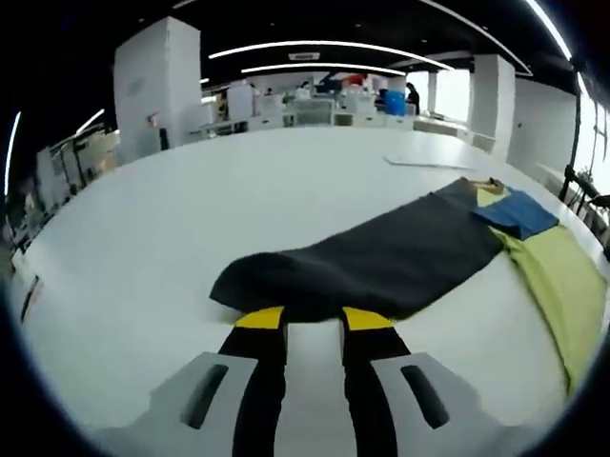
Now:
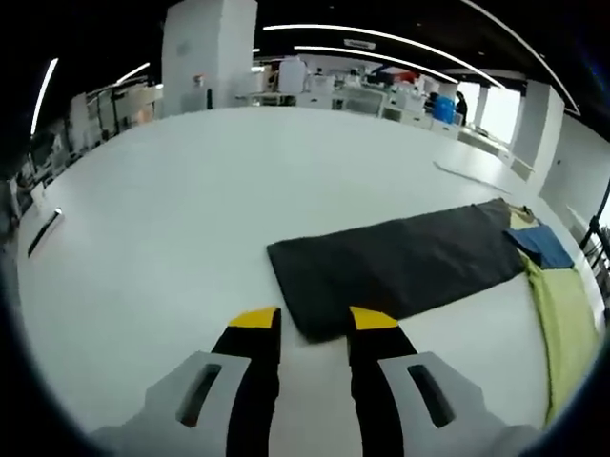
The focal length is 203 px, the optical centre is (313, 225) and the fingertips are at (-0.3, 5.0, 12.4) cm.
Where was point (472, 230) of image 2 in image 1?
[436, 220]
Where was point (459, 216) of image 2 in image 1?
[419, 208]
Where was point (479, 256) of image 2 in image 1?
[449, 248]
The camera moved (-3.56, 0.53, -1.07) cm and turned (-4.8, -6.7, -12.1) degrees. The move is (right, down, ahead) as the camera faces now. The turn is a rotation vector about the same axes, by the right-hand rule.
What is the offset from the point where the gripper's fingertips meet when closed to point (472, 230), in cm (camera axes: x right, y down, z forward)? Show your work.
Match in image 1: (436, 220)
Lens distortion: too large to triangulate
Depth by eye ≈ 20.7 cm
Right of the camera ≈ 20.9 cm
Down from the camera ≈ 0.8 cm
From the fingertips = (right, down, depth) - fingertips = (20.9, 0.8, 20.7) - (-0.3, 5.0, 12.4) = (21.2, -4.2, 8.3) cm
Between the fingers? no
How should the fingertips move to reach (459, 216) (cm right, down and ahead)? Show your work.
Match in image 1: (419, 208)
Lens distortion: too large to triangulate
Depth by eye ≈ 22.7 cm
Right of the camera ≈ 20.2 cm
Down from the camera ≈ -1.2 cm
From the fingertips = (right, down, depth) - fingertips = (20.2, -1.2, 22.7) - (-0.3, 5.0, 12.4) = (20.5, -6.2, 10.3) cm
Between the fingers? no
